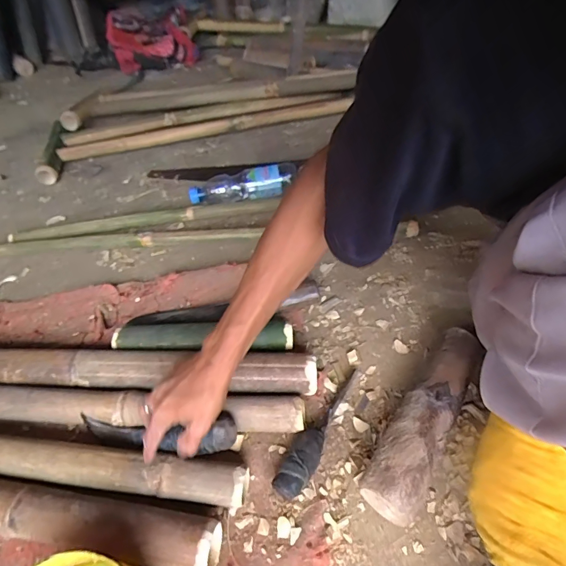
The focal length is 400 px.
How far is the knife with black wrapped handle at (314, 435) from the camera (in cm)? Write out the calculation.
Edge pixels: (355, 369), (289, 500)
Physical size ≈ 19.6 cm
Apparent size = sqrt((355 - 289)^2 + (500 - 369)^2) = 147 px
Depth = focal length * physical size / apparent size = 400 * 19.6 / 147 = 53.3 cm
